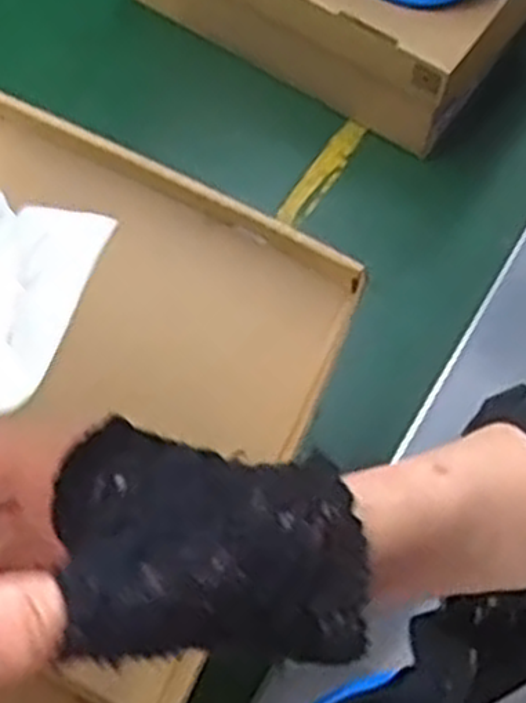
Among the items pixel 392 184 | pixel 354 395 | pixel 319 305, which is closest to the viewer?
pixel 319 305

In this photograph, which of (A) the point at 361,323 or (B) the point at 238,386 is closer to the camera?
(B) the point at 238,386

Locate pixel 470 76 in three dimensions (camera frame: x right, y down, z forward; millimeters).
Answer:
(162, -214, 770)

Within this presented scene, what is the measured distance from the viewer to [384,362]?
72.0 cm

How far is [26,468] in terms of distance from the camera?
0.527 metres

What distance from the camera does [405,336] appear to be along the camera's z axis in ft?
2.388

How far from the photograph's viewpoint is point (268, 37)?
2.539 feet

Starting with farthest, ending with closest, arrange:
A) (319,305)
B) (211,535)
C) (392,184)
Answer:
(392,184) > (319,305) > (211,535)

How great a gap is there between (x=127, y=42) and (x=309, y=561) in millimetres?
665

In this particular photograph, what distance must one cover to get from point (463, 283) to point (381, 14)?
0.205 meters

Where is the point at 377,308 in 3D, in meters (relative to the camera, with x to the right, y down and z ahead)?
(0.084, -0.032, 0.744)

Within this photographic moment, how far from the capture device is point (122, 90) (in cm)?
84.2

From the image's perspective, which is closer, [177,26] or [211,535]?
[211,535]

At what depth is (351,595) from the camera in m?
0.282

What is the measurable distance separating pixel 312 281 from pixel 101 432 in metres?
0.264

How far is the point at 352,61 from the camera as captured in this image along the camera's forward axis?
0.737m

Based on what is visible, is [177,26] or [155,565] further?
[177,26]

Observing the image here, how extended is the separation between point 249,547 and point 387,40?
509 mm

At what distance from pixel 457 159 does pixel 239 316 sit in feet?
1.101

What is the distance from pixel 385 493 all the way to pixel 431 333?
0.428 meters

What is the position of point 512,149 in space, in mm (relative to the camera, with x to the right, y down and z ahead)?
(202, -163, 806)

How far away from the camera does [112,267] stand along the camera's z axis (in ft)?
1.773

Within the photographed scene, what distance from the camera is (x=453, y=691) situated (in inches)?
14.41
